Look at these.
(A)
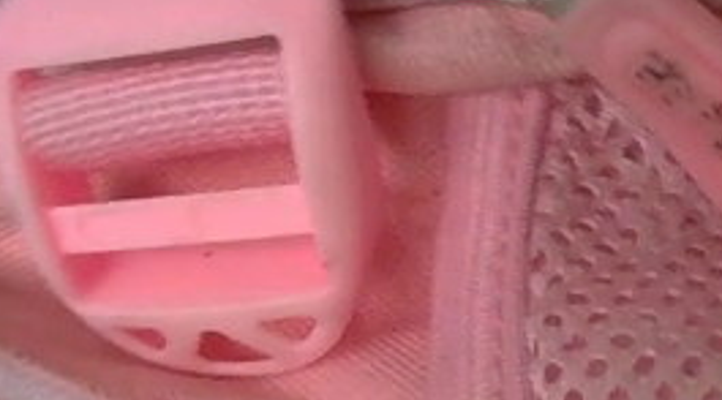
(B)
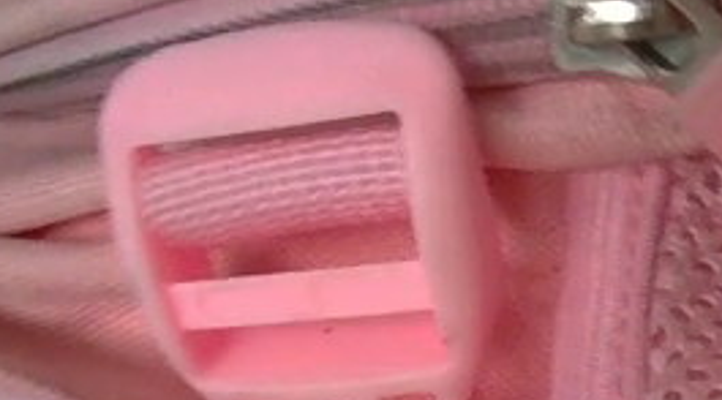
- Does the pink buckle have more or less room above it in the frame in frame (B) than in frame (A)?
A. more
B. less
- A
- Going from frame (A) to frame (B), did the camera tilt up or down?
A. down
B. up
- B
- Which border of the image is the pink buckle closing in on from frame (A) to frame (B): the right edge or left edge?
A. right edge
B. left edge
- A
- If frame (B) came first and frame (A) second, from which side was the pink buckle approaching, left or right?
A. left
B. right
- B
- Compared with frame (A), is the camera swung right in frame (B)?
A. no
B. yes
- A
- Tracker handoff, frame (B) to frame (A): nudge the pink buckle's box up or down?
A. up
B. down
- A
